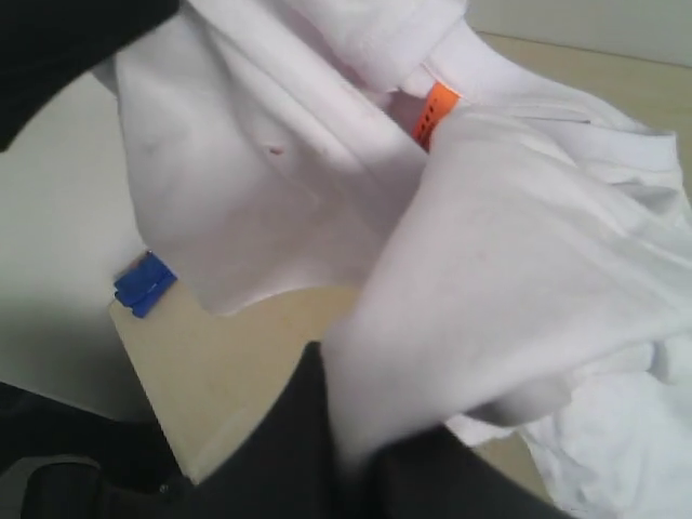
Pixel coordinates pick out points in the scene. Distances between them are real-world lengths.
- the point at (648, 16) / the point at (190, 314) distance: 681 mm
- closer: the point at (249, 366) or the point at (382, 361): the point at (382, 361)
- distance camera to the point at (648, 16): 557 mm
